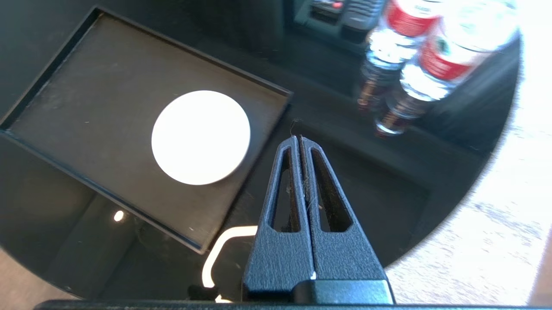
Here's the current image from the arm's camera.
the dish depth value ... 37 cm.
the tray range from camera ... 41 cm.
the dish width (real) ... 12 cm.
